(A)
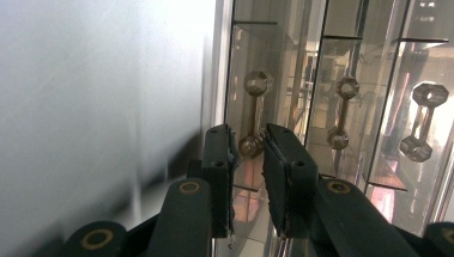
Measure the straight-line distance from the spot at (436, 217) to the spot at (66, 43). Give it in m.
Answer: 0.165
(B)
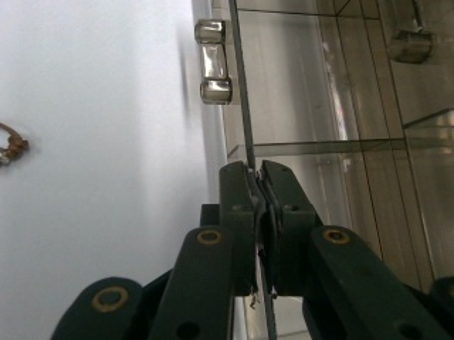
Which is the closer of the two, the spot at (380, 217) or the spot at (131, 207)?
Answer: spot at (131, 207)
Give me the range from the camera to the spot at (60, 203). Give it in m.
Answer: 0.119
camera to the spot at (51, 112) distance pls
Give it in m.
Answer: 0.125
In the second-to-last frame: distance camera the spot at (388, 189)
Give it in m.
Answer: 0.132
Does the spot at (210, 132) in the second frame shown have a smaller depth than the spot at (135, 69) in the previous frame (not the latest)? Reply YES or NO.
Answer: NO
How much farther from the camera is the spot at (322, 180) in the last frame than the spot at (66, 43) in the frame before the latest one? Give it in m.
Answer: 0.098
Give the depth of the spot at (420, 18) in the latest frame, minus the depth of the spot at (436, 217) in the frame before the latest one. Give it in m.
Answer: -0.024
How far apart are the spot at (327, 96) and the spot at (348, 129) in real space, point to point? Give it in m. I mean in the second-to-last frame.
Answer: 0.020
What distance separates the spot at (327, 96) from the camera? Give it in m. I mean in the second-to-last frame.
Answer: 0.130
